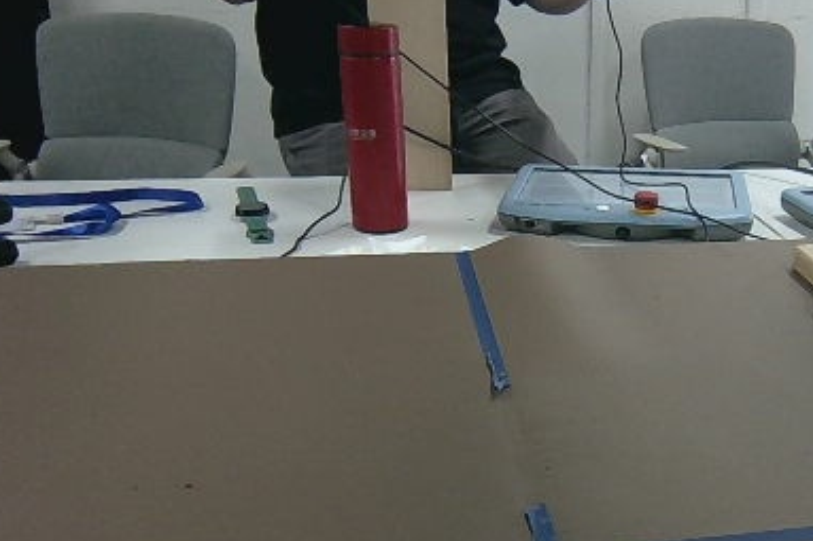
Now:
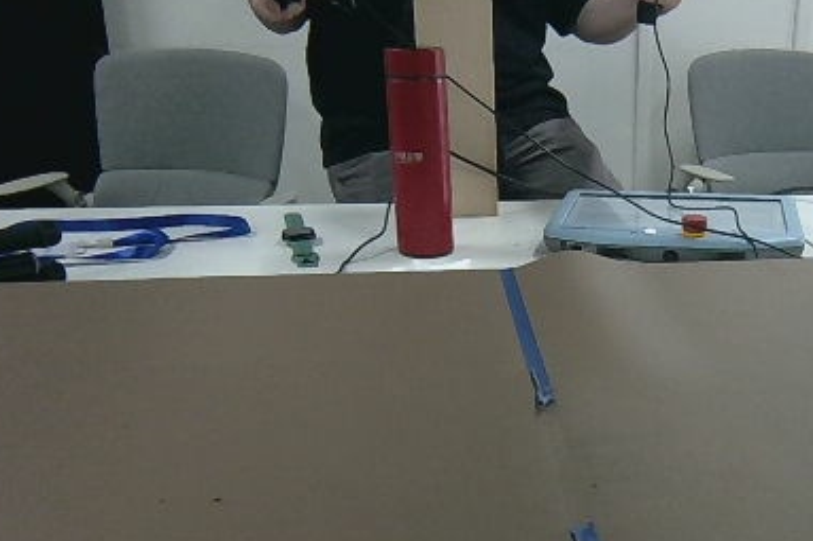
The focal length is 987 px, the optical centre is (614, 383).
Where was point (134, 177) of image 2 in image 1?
[80, 144]
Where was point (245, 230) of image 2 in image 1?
[198, 205]
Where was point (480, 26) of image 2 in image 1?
[432, 1]
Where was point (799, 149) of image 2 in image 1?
[751, 118]
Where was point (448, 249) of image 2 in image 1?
[403, 224]
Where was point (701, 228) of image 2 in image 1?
[652, 205]
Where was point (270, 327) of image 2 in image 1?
[231, 313]
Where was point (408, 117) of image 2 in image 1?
[362, 95]
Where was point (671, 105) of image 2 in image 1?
[625, 73]
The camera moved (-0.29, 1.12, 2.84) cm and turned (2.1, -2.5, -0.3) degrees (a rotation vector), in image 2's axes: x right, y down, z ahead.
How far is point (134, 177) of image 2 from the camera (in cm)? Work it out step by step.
In image 1: (80, 144)
Lens distortion: small
Without the rotation = (80, 144) rotated by (-2.1, 2.5, 0.3) degrees = (140, 184)
Parallax in y = 184 - 177 = 7 px, too small to triangulate
Depth by eye ≈ 208.5 cm
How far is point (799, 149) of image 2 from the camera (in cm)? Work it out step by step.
In image 1: (751, 118)
Lens distortion: small
Without the rotation = (751, 118) rotated by (-2.1, 2.5, 0.3) degrees = (795, 156)
Parallax in y = 156 - 149 = 7 px, too small to triangulate
Depth by eye ≈ 251.8 cm
